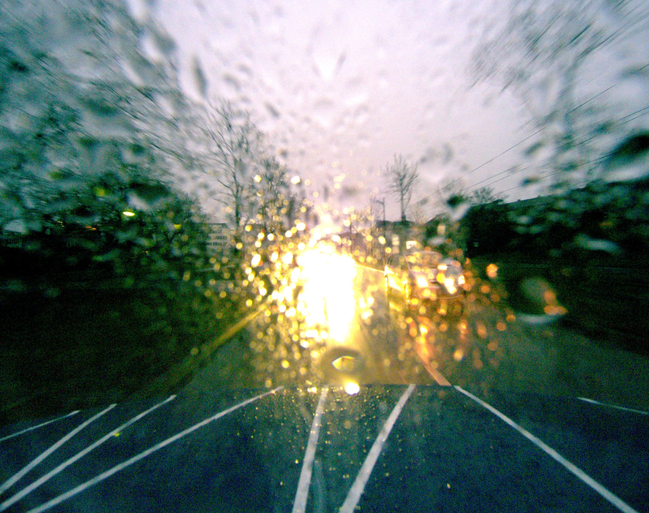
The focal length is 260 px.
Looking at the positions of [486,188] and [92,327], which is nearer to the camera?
[92,327]

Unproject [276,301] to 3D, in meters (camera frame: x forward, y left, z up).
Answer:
(9.71, 1.83, -1.71)

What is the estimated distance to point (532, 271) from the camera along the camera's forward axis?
17.4 metres

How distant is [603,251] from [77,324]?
1470 inches

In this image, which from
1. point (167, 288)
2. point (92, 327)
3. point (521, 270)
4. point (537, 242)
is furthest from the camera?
point (537, 242)

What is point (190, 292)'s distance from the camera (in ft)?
38.4

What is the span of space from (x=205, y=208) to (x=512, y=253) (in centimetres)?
4586

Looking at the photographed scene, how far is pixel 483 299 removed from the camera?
7.73m

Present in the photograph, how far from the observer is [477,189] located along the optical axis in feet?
150

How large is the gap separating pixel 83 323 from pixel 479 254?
163 ft

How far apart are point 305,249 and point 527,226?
38884 millimetres

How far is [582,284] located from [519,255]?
2802 cm

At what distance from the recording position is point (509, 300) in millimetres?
7540

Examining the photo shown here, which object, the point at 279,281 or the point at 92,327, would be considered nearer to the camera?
the point at 92,327

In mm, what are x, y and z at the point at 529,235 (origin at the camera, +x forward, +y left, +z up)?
(34592, -27959, 2891)

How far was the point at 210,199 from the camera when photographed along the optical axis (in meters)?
15.9

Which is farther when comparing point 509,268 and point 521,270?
point 509,268

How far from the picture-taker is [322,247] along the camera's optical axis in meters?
17.6

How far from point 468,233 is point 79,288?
51.3m

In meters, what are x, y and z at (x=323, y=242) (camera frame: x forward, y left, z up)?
(17.53, 0.11, 0.93)

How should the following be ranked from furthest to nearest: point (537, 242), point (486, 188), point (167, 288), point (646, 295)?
point (486, 188)
point (537, 242)
point (167, 288)
point (646, 295)

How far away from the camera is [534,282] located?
11.9 meters

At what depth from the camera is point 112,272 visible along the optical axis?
20.7 metres
